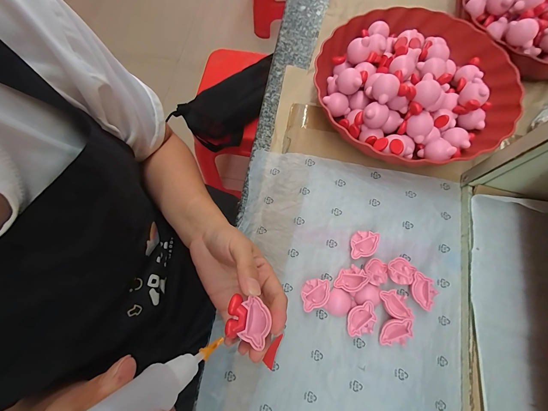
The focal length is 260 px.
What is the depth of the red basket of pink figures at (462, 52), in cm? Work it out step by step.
Edges: (315, 85), (523, 87)
Actual span ≈ 26.2 cm
Apparent span = √((523 − 315)² + (87 − 85)²) = 208 px
Depth = focal length × actual span / apparent span = 260 × 26.2 / 208 = 32.8 cm
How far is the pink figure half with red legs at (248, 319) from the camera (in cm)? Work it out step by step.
Edges: (255, 295), (255, 350)
Actual span ≈ 4.1 cm
Apparent span = 350 − 295 = 55 px
Depth = focal length × actual span / apparent span = 260 × 4.1 / 55 = 19.4 cm
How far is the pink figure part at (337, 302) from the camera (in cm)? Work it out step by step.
Edges: (329, 295), (354, 305)
Actual span ≈ 2.9 cm
Apparent span = √((354 − 329)² + (305 − 295)²) = 27 px
Depth = focal length × actual span / apparent span = 260 × 2.9 / 27 = 27.9 cm
